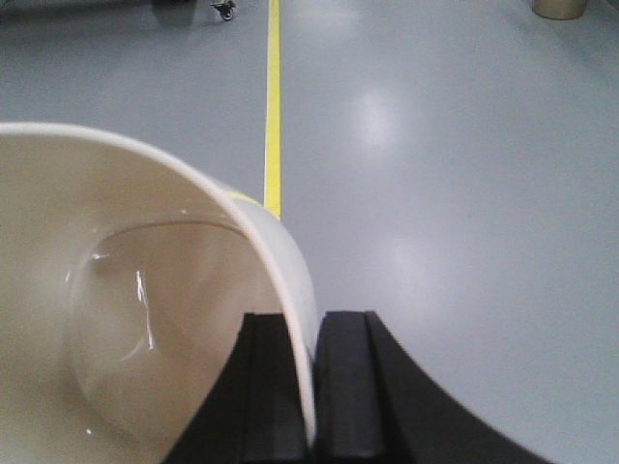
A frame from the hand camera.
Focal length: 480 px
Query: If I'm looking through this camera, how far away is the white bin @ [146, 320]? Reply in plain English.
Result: The white bin @ [146, 320] is at a depth of 206 millimeters.
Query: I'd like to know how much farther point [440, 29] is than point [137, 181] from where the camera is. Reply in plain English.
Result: Taking point [137, 181] as the reference, point [440, 29] is farther away by 2065 millimeters.
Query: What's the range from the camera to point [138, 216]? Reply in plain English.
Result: The camera depth at point [138, 216] is 186 millimeters.
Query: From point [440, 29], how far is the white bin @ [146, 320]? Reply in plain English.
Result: The distance from point [440, 29] to the white bin @ [146, 320] is 2311 millimeters.
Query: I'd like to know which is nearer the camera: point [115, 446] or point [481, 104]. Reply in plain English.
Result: Of point [115, 446] and point [481, 104], the one in front from the camera's view is point [115, 446].
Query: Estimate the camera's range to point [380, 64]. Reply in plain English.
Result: In this image, the depth of point [380, 64] is roughly 2058 millimeters.
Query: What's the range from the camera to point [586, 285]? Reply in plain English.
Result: Seen from the camera, point [586, 285] lies at a depth of 1256 millimeters.
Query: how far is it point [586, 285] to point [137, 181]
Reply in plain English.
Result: The actual distance between point [586, 285] and point [137, 181] is close to 1361 millimeters.
